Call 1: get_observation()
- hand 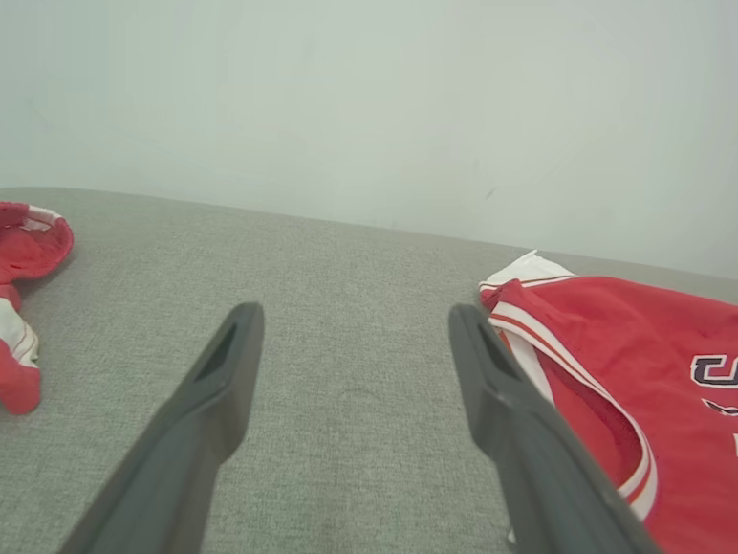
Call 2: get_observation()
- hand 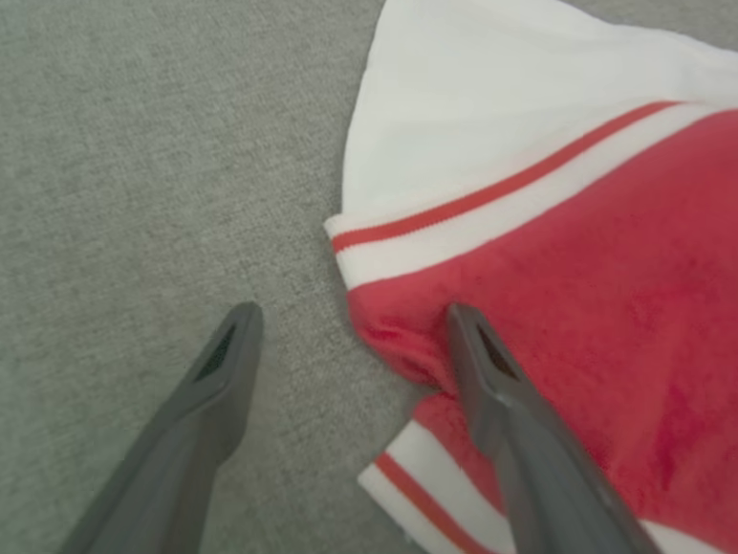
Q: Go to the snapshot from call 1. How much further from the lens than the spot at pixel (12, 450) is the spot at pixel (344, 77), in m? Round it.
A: 0.39
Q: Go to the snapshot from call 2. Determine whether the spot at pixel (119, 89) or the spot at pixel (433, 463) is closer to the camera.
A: spot at pixel (433, 463)
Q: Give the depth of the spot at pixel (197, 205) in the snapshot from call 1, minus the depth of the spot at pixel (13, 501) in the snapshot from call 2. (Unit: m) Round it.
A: 0.37
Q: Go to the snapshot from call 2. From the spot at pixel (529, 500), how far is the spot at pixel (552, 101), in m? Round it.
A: 0.12
